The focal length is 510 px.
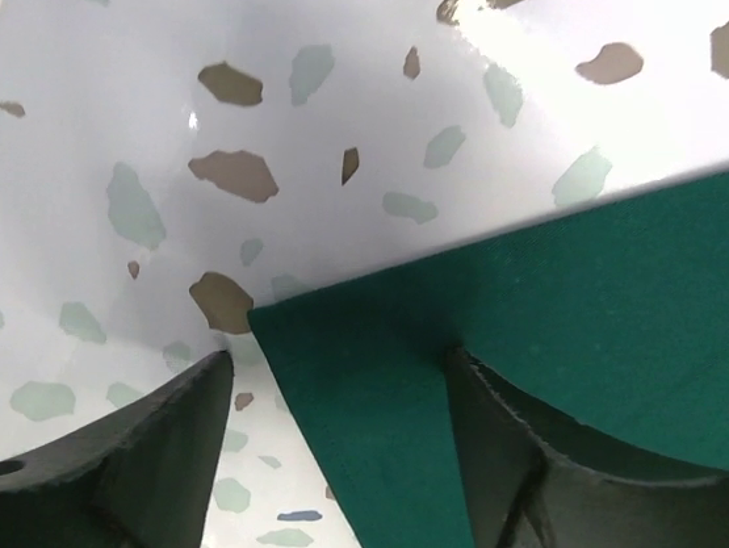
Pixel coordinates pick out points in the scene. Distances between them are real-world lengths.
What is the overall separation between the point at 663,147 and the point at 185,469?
131 mm

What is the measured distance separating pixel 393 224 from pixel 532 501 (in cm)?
7.3

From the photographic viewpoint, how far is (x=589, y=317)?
144 mm

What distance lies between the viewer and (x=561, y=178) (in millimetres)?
124

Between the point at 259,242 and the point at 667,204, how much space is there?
0.104 m

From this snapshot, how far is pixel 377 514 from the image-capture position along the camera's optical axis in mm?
186

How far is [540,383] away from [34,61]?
155mm

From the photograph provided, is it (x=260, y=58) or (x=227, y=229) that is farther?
(x=227, y=229)

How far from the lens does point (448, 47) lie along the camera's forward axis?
10.9 cm

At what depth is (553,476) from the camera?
70mm

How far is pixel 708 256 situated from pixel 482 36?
8.5cm

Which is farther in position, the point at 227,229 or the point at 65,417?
the point at 65,417

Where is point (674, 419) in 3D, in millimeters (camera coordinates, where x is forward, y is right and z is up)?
(165, 101, -48)

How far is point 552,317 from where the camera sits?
0.470 ft

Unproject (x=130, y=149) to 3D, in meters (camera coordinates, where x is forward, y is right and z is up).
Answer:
(0.119, -0.055, 0.029)

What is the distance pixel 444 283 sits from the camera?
13.7 centimetres

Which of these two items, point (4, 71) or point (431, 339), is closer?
point (4, 71)

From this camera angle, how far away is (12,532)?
0.054 metres

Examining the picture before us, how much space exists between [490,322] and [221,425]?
78 mm

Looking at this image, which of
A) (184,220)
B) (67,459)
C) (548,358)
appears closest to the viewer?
(67,459)

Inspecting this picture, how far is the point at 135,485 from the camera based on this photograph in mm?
83

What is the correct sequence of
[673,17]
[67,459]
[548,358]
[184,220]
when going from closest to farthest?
1. [67,459]
2. [673,17]
3. [184,220]
4. [548,358]

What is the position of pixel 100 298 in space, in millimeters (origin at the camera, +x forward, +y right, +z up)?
(139, -72, -7)
